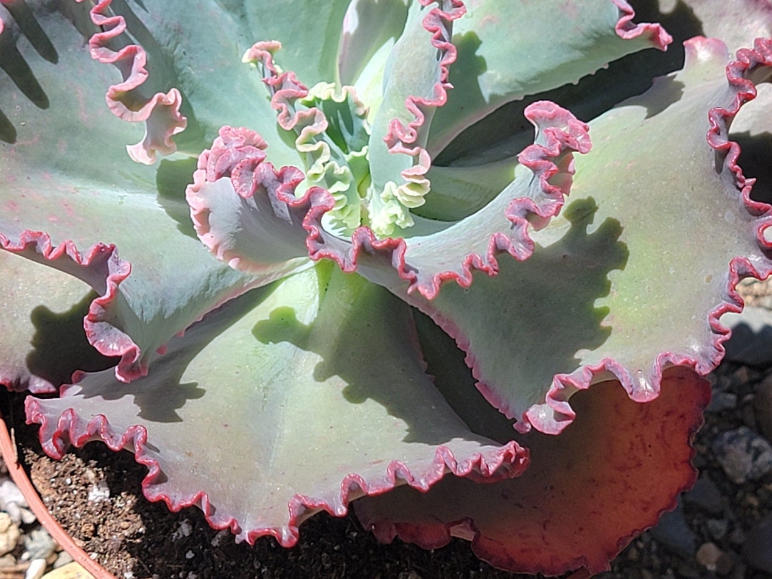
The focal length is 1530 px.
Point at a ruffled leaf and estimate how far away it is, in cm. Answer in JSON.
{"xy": [259, 398], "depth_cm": 40.9}
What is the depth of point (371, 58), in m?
0.459
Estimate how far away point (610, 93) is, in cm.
46.3
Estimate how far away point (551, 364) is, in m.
0.391
